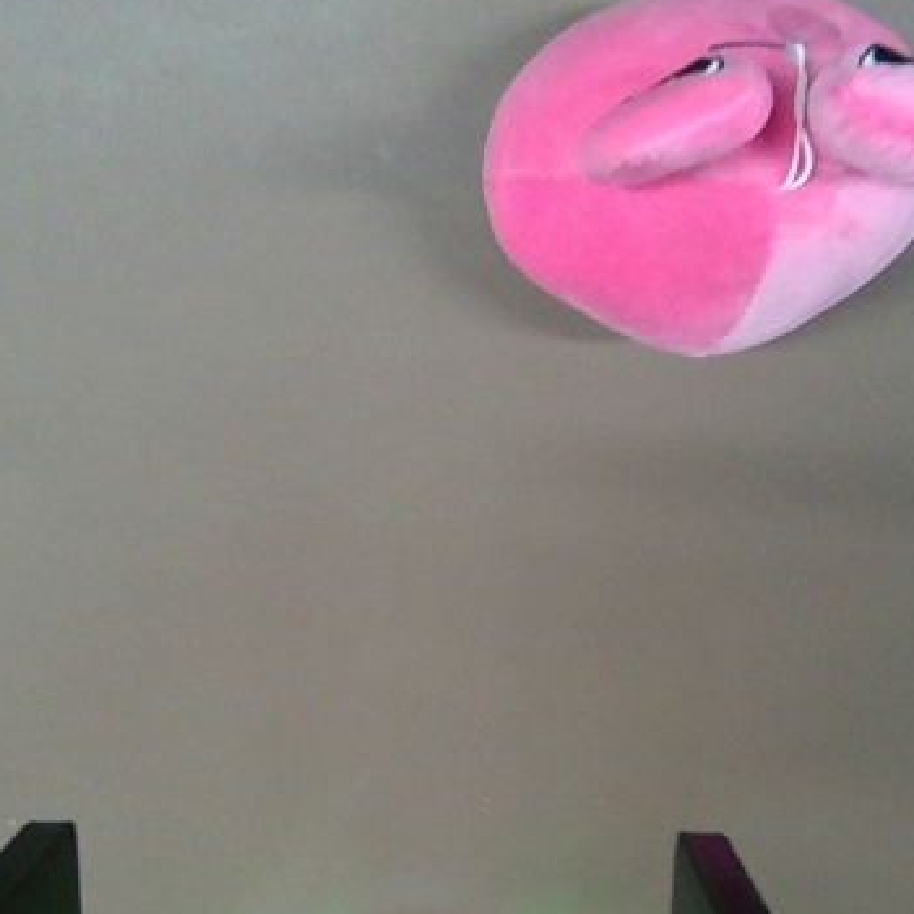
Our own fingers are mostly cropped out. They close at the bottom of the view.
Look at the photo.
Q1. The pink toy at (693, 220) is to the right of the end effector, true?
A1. Yep

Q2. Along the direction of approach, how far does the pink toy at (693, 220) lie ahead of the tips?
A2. The remaining forward travel before the fingers are even with the pink toy at (693, 220) is 203 millimetres.

